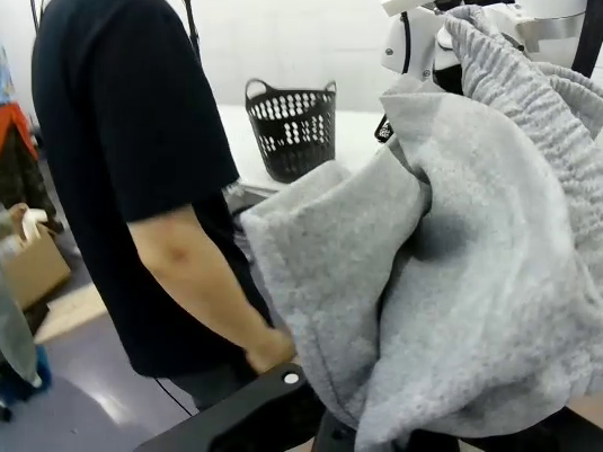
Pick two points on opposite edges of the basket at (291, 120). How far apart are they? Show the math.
True size ≈ 20.4 cm
Edge pixels: (253, 130), (333, 132)
Apparent size = √((333 − 253)² + (132 − 130)²) = 80 px
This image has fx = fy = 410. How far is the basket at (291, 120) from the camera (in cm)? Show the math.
Distance = focal length × true size ÷ apparent size = 410 × 20.4 ÷ 80 = 104.5 cm
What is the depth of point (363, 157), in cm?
113.2
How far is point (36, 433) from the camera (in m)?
1.193
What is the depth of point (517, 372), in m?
0.064
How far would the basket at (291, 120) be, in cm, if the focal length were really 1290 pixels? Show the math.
Distance = focal length × true size ÷ apparent size = 1290 × 20.4 ÷ 80 = 328.9 cm
